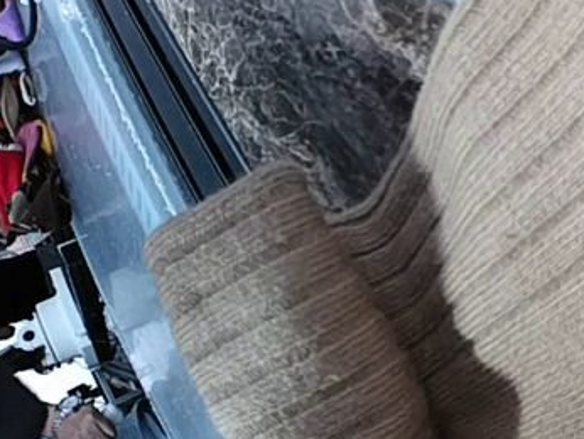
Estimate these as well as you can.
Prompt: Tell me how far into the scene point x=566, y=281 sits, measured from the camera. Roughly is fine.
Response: The camera is 0.06 m from point x=566, y=281.

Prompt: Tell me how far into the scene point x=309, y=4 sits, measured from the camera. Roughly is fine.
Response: The camera is 0.10 m from point x=309, y=4.

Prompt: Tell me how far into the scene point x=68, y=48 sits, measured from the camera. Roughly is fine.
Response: The camera is 0.30 m from point x=68, y=48.

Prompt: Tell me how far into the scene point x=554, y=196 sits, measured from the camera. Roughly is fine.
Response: The camera is 0.06 m from point x=554, y=196.

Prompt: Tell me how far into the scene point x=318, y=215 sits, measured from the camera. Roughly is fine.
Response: The camera is 0.08 m from point x=318, y=215.

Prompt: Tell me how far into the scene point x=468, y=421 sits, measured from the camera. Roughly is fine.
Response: The camera is 0.08 m from point x=468, y=421.

